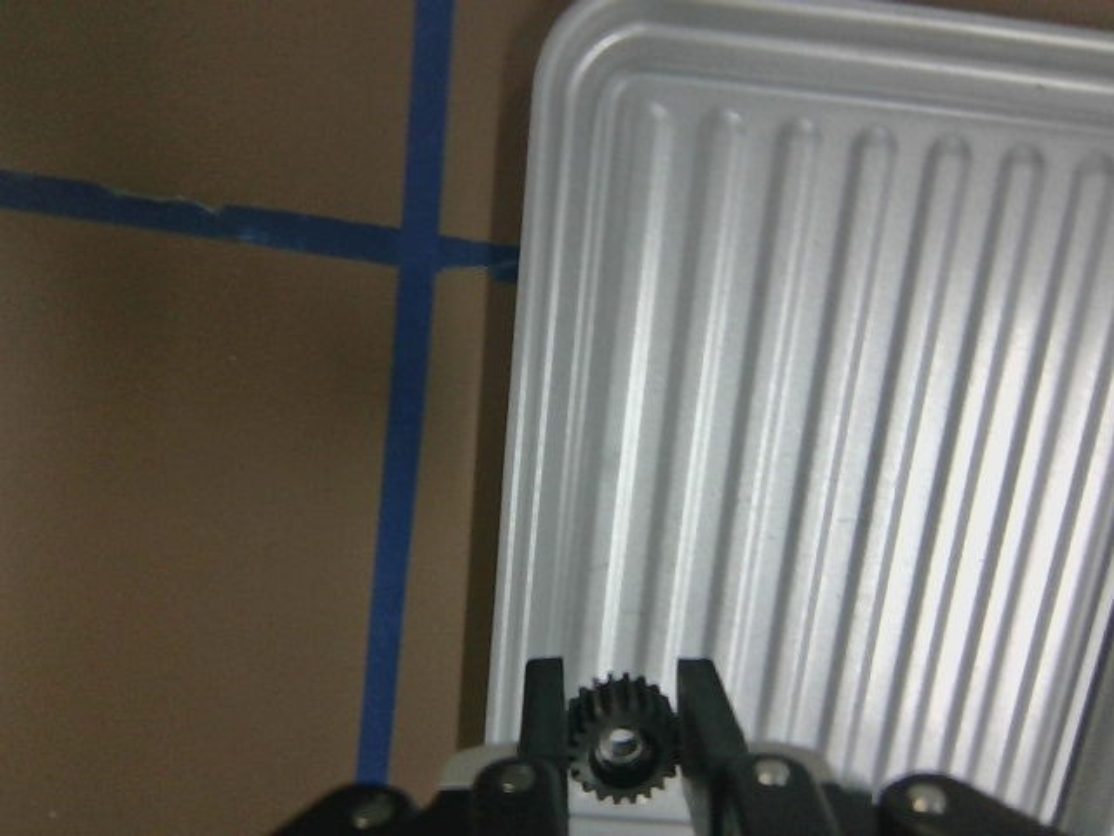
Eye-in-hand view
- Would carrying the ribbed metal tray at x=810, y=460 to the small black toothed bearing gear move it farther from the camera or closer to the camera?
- closer
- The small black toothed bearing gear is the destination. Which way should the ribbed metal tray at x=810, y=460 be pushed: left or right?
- left
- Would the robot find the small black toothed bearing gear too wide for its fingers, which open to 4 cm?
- no
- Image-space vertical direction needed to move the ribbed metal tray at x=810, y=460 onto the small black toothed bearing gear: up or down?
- down
